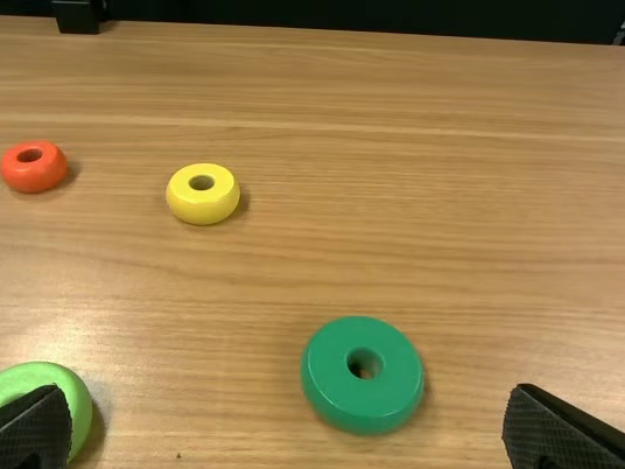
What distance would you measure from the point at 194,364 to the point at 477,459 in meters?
0.14

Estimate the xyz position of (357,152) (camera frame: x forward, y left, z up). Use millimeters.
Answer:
(373, -36, 67)

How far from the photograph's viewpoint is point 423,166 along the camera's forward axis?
1.201ft

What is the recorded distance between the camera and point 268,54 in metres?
0.50

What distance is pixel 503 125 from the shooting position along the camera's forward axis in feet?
1.38

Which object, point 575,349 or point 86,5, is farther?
point 86,5

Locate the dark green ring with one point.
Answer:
(325, 397)

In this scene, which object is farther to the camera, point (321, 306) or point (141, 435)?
point (321, 306)

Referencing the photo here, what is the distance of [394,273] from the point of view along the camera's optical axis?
11.08 inches

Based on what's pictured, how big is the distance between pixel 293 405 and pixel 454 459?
0.248 feet

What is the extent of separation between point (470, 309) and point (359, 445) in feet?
0.35

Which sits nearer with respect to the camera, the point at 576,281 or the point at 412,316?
the point at 412,316

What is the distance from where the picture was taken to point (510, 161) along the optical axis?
0.38m

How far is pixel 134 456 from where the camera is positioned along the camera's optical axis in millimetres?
189

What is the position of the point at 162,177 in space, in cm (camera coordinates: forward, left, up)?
(32.9, 11.1, 4.2)

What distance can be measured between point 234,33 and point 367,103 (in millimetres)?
208

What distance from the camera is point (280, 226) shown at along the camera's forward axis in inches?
11.92

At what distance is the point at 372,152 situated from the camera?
375 millimetres
